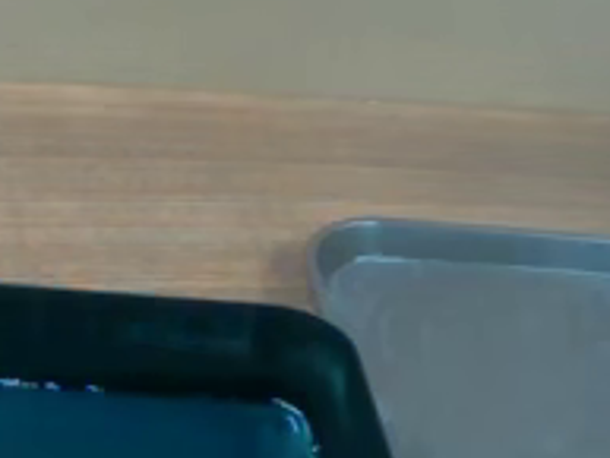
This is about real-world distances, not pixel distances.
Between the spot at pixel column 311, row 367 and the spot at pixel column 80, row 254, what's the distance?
approx. 13.5cm
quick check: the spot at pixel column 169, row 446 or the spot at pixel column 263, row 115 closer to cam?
the spot at pixel column 169, row 446
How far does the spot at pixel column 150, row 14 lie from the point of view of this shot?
approx. 60.4cm
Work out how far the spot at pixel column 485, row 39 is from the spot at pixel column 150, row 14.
approx. 22.3cm
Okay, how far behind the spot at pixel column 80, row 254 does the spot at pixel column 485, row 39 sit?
approx. 22.8cm
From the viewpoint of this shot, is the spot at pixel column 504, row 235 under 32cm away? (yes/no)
no
